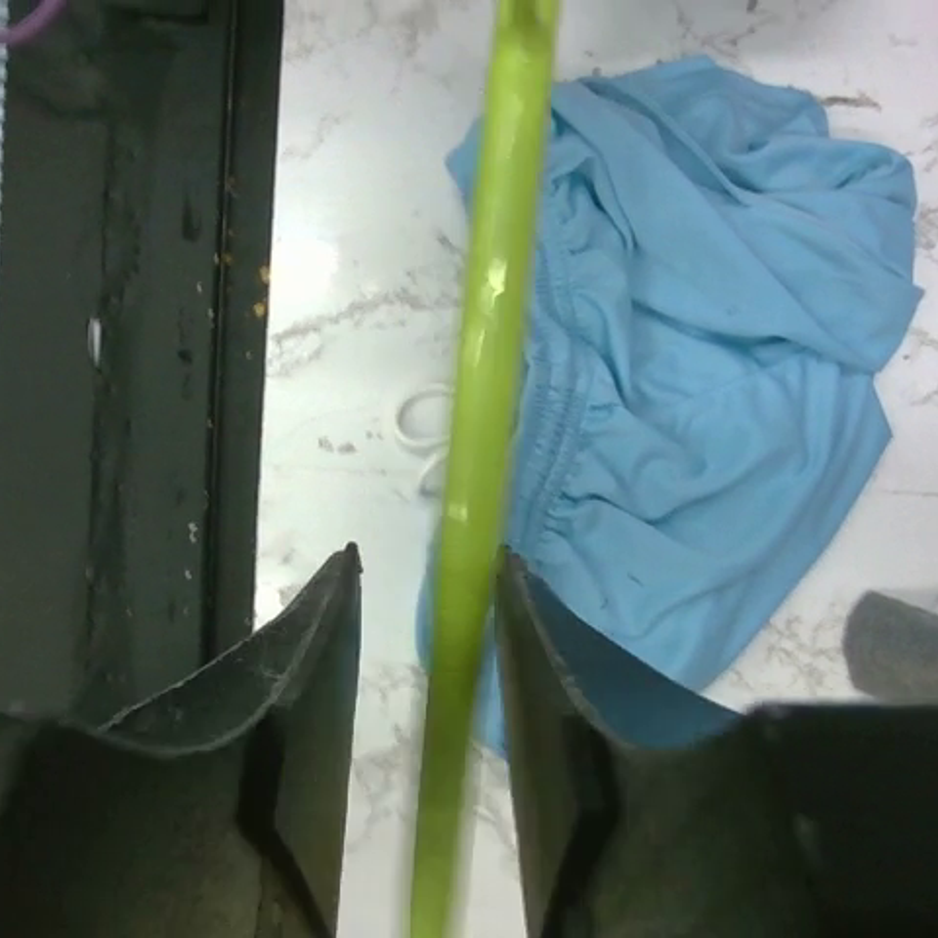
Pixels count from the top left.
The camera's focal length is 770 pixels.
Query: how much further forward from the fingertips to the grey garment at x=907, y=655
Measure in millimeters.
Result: around 112 millimeters
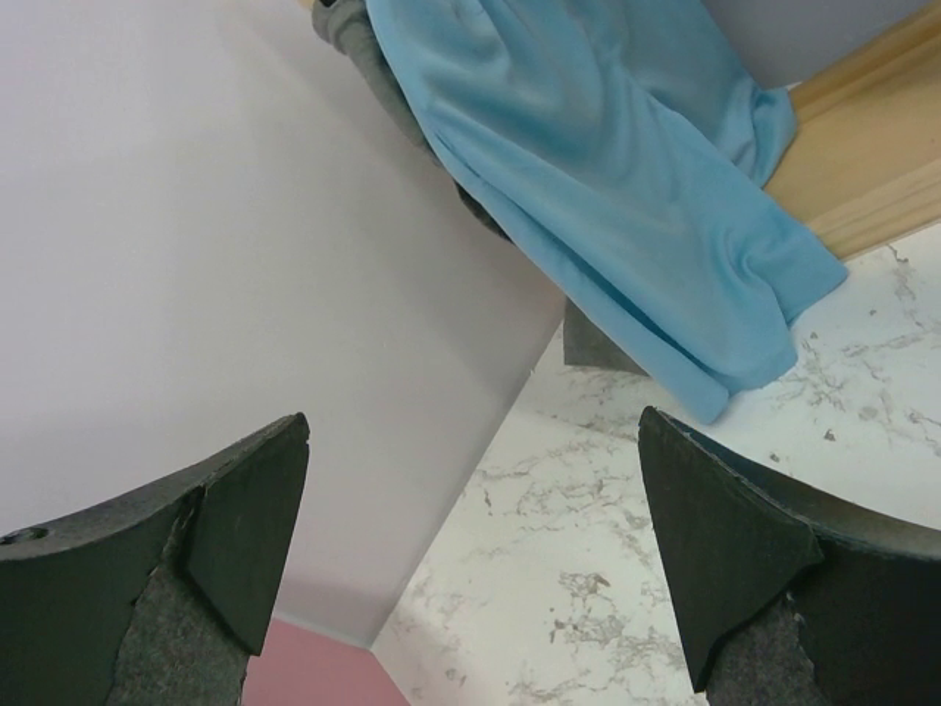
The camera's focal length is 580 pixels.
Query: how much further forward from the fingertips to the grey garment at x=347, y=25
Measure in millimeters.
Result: around 353 millimeters
